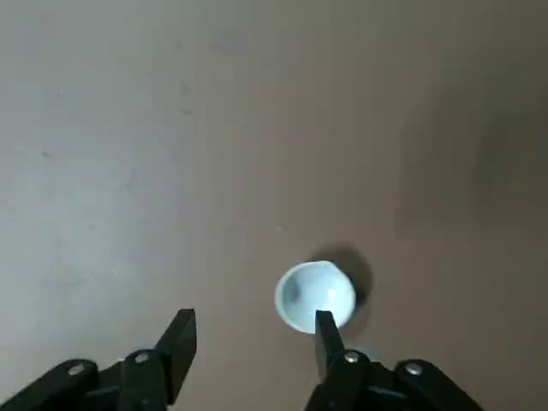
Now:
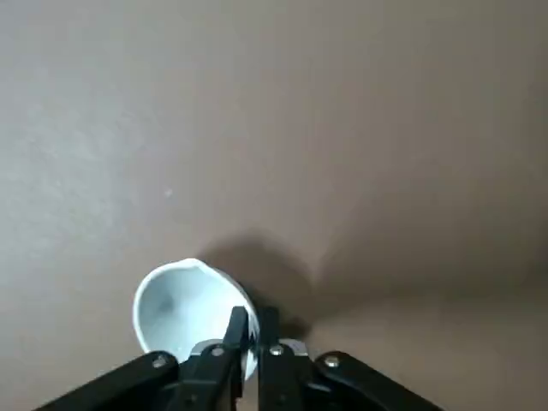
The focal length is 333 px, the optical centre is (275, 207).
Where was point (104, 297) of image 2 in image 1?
[249, 300]
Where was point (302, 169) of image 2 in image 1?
[353, 206]
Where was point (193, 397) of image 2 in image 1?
on the gripper
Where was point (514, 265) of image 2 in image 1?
[466, 233]
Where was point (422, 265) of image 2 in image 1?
[422, 243]
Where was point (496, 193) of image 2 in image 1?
[449, 200]
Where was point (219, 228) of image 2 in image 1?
[314, 245]
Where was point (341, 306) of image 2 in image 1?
[386, 273]
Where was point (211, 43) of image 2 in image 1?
[298, 154]
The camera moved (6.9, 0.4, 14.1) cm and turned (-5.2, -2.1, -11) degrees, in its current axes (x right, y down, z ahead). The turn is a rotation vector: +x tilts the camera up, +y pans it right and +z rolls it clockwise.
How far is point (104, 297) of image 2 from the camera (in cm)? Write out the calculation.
Match in image 1: (249, 300)
Lens distortion: small
Corrected for the turn = (249, 300) rotated by (5.2, 2.1, 11) degrees = (248, 263)
Disparity in x = 248 - 104 = 144 px
Pixels from centre = 248 - 275 = -27 px
Depth = (focal length * move right - pixels from centre * move ahead) / disparity = (333 * 6.9 - (-27) * 14.1) / 144 = (2297.7 - (-380.7)) / 144 = 2678.4 / 144 = 18.6 cm
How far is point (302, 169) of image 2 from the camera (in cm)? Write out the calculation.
Match in image 1: (353, 206)
Lens distortion: small
Corrected for the turn = (353, 206) rotated by (5.2, 2.1, 11) degrees = (368, 192)
Disparity in x = 368 - 302 = 66 px
Pixels from centre = 368 - 275 = 93 px
Depth = (focal length * move right - pixels from centre * move ahead) / disparity = (333 * 6.9 - 93 * 14.1) / 66 = (2297.7 - 1311.3) / 66 = 986.4 / 66 = 14.9 cm
